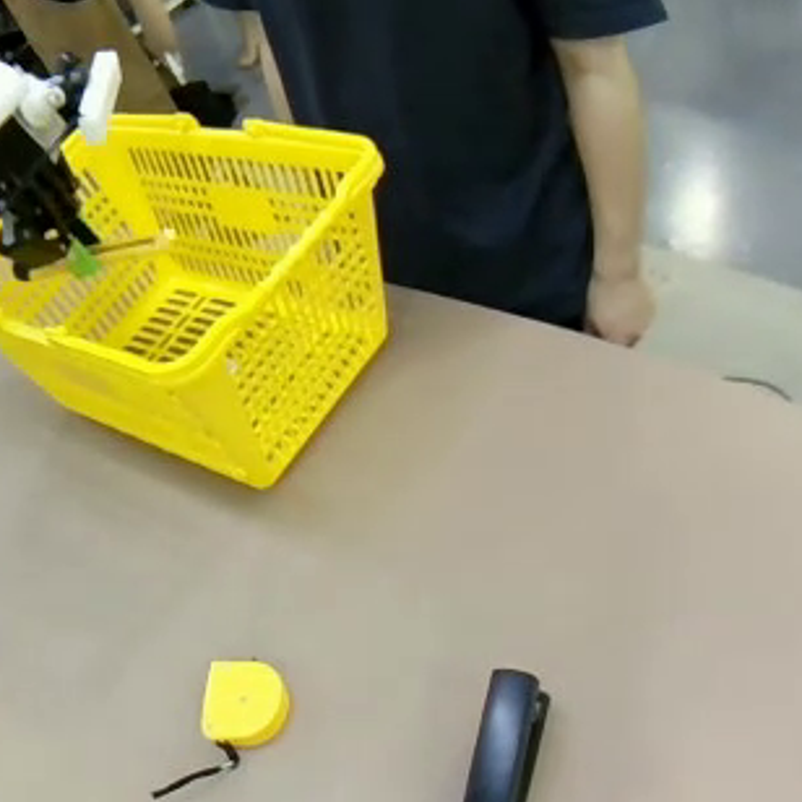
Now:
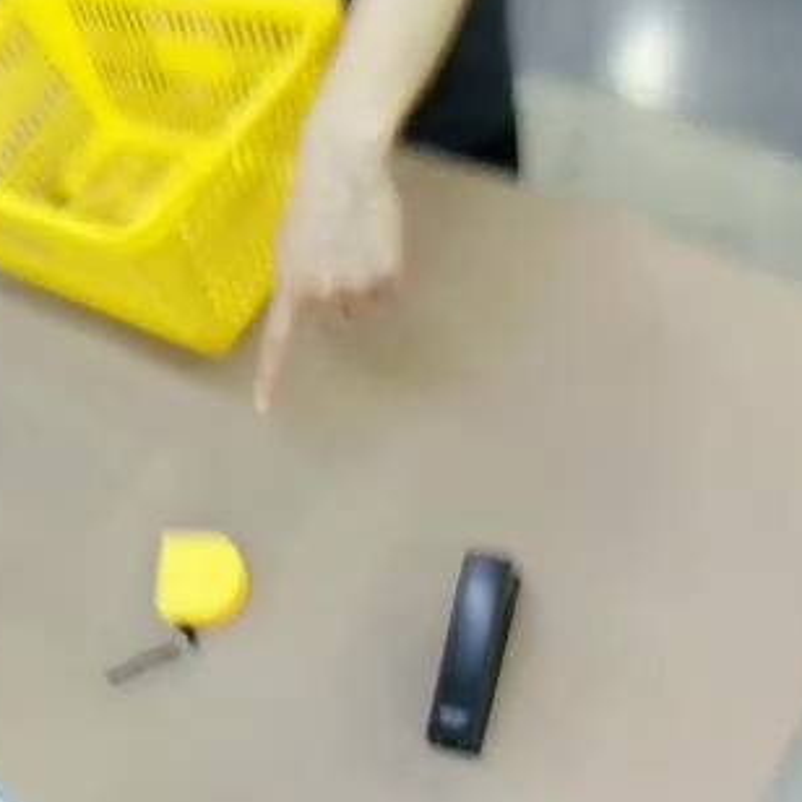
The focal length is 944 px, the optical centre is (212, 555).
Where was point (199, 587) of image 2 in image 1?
[241, 708]
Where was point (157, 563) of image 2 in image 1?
[204, 689]
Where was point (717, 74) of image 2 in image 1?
[764, 217]
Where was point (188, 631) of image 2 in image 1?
[230, 750]
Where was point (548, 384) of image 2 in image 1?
[579, 514]
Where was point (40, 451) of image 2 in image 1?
[96, 581]
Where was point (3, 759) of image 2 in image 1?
out of view
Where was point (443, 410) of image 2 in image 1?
[479, 541]
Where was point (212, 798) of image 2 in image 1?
out of view
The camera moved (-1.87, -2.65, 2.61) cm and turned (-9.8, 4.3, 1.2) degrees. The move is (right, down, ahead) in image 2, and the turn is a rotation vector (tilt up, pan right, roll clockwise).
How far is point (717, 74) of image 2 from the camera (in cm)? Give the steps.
Match in image 1: (764, 217)
Lens distortion: too large to triangulate
Estimated depth ≈ 175.7 cm
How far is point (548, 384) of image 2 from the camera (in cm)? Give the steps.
Match in image 1: (579, 514)
Lens distortion: too large to triangulate
Estimated depth ≈ 60.9 cm
